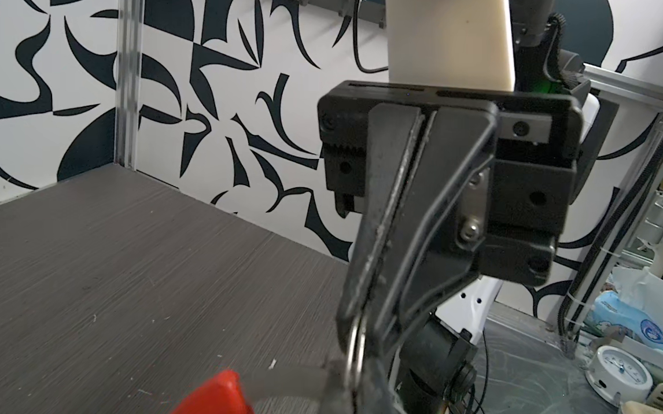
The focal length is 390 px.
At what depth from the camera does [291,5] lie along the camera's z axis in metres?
0.713

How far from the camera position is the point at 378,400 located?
8.1cm

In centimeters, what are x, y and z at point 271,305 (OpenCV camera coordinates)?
(-9.4, 14.4, 65.1)

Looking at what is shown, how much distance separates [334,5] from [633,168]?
1.883 ft

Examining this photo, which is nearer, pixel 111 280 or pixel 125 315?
pixel 125 315

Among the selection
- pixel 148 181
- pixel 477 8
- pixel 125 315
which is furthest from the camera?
pixel 148 181

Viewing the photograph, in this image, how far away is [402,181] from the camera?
120mm

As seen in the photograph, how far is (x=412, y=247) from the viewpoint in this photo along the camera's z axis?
0.105 metres

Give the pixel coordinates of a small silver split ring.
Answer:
(357,342)

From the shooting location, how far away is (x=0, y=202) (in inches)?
28.99

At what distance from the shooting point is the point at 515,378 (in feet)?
2.060

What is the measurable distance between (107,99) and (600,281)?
3.428 ft

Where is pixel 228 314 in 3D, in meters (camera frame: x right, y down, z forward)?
(-0.154, 0.149, 0.616)

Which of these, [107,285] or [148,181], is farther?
[148,181]

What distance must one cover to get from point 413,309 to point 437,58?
0.088 metres

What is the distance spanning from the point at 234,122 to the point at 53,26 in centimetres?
35.2

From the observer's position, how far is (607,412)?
23.92 inches

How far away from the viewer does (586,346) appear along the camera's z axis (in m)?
0.710
